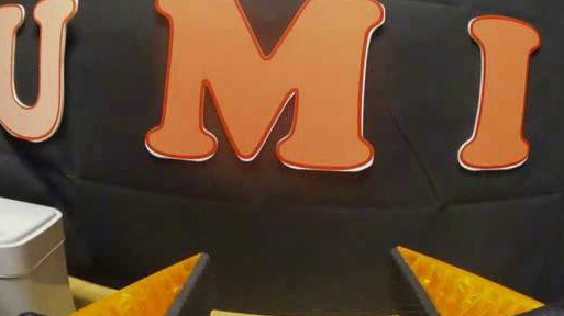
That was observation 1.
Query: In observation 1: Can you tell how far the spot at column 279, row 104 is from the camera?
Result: I'd estimate 24.9 in.
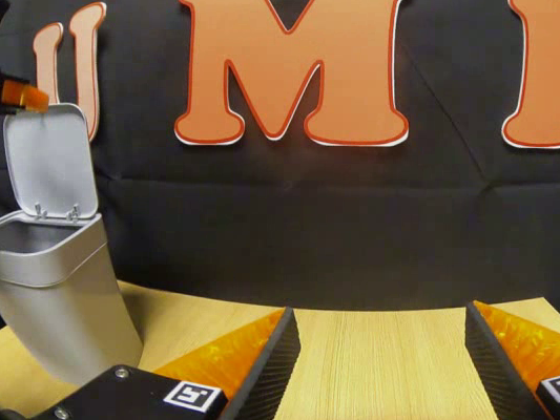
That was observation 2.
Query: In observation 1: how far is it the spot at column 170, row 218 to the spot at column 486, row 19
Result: roughly 32.6 in
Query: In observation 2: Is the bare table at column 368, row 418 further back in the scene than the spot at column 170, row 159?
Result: nope
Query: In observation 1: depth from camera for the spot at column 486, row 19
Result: It's about 24.9 in away.
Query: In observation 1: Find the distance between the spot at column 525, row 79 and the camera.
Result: 26.0 in or so.
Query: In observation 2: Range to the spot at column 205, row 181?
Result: 25.3 in from the camera.
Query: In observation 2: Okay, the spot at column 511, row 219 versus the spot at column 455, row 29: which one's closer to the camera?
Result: The spot at column 455, row 29, by the look of it.
